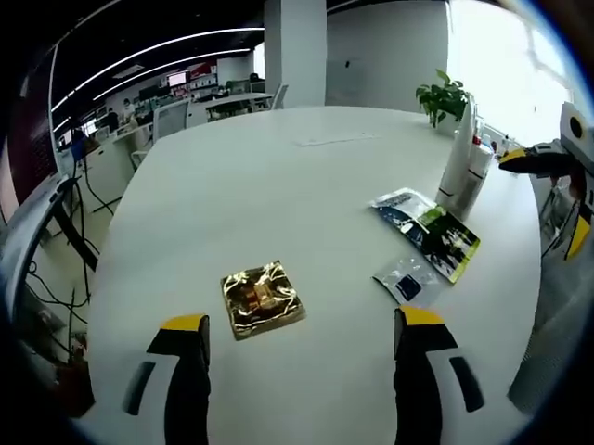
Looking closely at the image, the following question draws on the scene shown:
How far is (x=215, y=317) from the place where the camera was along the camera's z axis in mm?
149

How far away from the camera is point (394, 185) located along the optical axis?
310 mm

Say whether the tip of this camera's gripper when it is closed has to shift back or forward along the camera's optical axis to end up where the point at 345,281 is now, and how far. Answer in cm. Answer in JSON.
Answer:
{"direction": "forward", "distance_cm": 5.4}

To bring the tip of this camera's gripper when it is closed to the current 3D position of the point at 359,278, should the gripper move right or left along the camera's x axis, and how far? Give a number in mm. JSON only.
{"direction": "right", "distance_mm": 59}

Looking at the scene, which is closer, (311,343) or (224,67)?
(311,343)

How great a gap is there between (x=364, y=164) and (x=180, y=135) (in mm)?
717

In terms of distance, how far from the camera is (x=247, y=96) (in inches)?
82.57

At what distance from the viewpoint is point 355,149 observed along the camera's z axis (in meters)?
0.43

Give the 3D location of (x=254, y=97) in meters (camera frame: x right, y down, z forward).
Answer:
(-0.560, -1.523, 1.997)

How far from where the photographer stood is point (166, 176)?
35.7cm

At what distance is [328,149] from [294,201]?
217mm

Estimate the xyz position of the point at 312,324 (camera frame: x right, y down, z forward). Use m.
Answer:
(0.009, 0.083, 0.147)

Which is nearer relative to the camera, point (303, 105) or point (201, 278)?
point (201, 278)

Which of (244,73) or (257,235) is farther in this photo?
(244,73)

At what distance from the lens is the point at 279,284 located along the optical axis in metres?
0.18

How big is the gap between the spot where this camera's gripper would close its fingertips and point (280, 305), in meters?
0.04

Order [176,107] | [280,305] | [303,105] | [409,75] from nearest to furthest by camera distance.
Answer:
1. [280,305]
2. [176,107]
3. [409,75]
4. [303,105]

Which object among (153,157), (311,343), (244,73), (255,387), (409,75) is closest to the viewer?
(255,387)

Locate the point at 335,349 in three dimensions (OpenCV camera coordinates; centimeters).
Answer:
(2.7, 9.8, 13.0)

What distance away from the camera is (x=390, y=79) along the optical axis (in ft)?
6.60

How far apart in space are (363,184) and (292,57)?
2816 mm

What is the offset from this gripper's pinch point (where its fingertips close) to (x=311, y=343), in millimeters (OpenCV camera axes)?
(11, 44, 11)

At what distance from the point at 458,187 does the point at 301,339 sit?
29.1 centimetres

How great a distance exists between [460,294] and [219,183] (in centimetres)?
38.6

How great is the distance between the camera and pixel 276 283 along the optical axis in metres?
0.18

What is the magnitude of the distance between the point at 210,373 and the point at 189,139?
693mm

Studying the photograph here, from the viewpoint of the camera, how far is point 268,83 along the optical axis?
8.220ft
